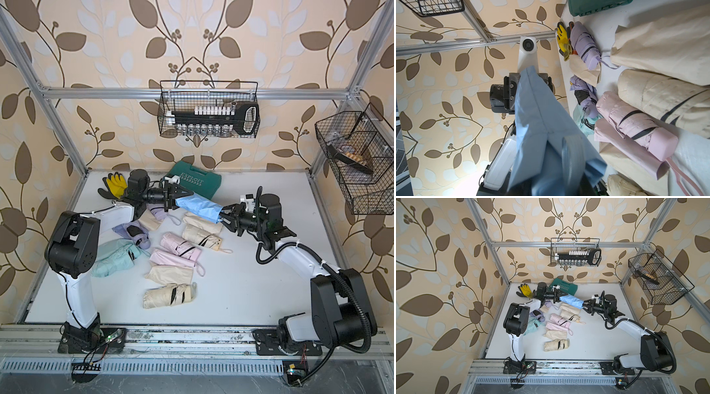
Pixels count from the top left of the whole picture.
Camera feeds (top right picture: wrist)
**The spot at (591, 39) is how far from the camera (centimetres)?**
35.6

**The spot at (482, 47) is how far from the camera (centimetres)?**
75.3

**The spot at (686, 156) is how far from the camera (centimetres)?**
18.6

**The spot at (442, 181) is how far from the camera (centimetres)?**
72.0

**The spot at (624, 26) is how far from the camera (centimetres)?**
24.2

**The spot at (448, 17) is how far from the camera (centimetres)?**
51.2

